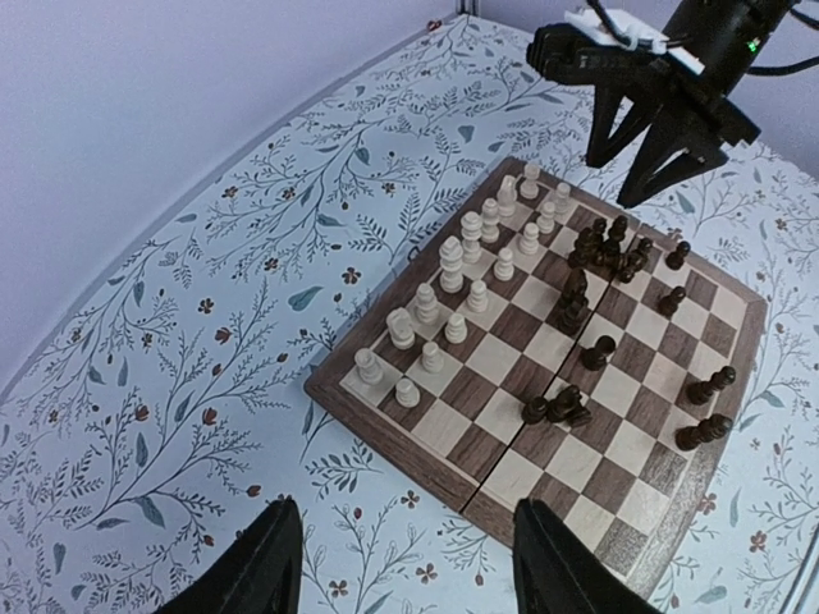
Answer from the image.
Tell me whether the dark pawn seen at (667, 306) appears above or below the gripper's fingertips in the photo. Above
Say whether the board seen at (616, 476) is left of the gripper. Nope
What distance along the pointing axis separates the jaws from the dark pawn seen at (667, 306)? 20.6 cm
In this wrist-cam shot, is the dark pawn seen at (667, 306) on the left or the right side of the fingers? Right
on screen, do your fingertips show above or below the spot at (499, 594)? Above
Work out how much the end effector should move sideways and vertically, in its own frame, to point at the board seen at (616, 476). 13.9 cm right and 12.6 cm down
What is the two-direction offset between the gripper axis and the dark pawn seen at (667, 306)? 20.2 cm right and 4.5 cm down
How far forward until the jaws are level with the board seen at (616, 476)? 11.5 cm
